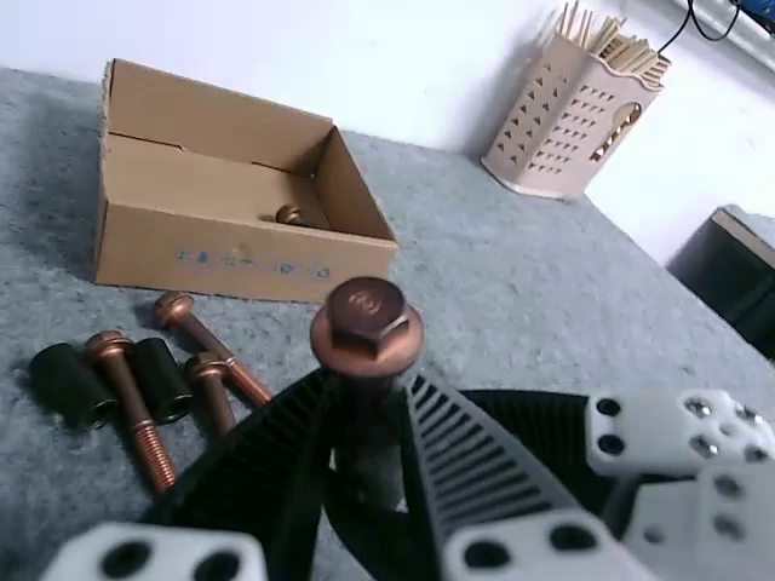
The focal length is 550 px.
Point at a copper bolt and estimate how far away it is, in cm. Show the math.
Location: (367, 332)
Edge pixels: (346, 376), (392, 285)
Apparent span = sqrt((392 - 346)**2 + (376 - 285)**2) = 102 px
Physical span ~ 2.0 cm
Distance from the camera = focal length * physical span / apparent span = 550 * 2.0 / 102 = 10.8 cm
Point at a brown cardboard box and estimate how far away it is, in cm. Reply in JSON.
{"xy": [202, 160], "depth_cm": 37.0}
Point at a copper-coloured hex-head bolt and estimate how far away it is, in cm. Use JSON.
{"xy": [105, 347], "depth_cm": 21.8}
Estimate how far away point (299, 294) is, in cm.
30.1
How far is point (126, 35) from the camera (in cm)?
39.2
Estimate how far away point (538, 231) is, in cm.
52.1
